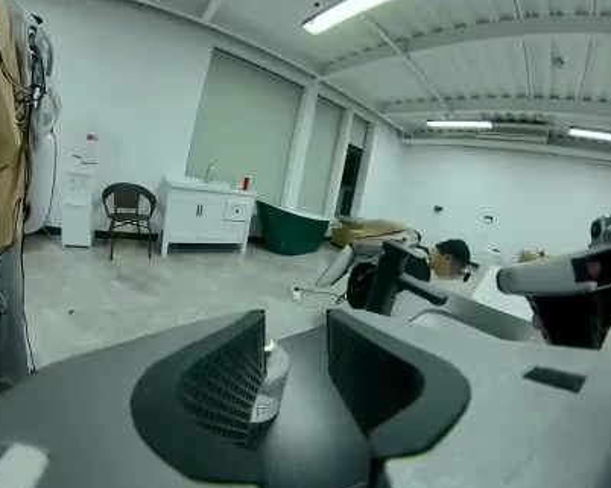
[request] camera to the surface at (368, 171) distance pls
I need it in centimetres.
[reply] 445.4 centimetres
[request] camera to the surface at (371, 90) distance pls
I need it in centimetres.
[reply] 335.0 centimetres
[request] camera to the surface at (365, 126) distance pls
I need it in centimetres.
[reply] 429.4 centimetres
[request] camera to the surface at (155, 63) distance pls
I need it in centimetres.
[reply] 174.8 centimetres
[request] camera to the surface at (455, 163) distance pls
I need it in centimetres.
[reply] 432.4 centimetres
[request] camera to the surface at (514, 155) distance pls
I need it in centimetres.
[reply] 341.9 centimetres
